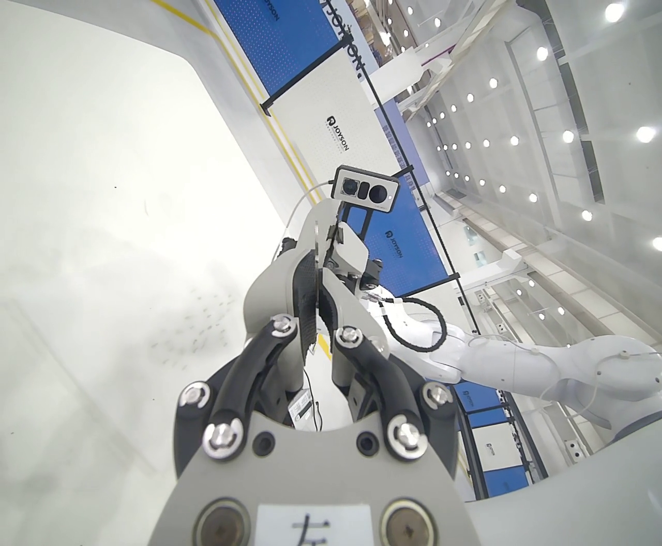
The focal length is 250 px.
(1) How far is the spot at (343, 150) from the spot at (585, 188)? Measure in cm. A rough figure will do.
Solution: 703
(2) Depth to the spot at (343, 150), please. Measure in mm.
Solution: 2711
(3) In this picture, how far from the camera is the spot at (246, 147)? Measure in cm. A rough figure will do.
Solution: 213
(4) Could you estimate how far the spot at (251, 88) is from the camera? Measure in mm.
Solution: 2633
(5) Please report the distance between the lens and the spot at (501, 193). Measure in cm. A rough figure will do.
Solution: 799
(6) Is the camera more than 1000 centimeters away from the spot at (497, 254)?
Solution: no
